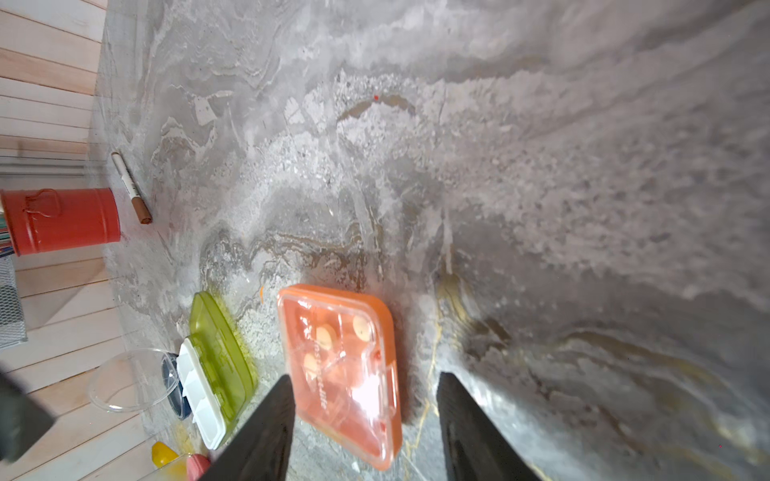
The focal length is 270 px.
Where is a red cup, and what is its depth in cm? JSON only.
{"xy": [63, 221], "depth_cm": 40.9}
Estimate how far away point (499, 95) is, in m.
0.08
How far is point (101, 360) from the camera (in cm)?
64.0
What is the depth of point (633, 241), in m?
0.07
